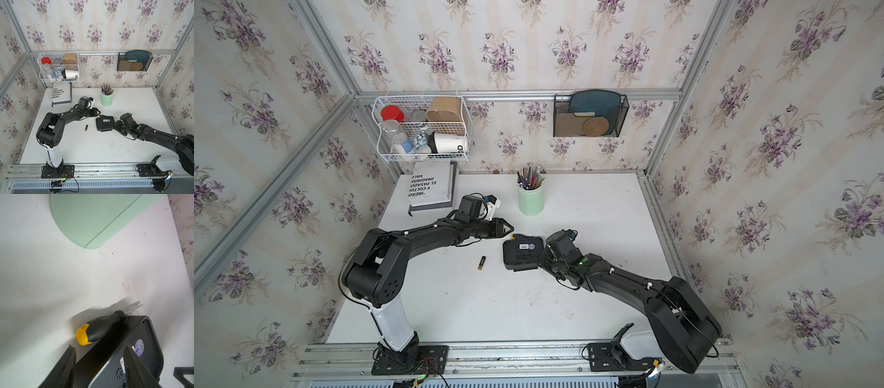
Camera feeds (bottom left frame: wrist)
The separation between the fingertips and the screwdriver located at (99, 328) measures 5.0 cm.
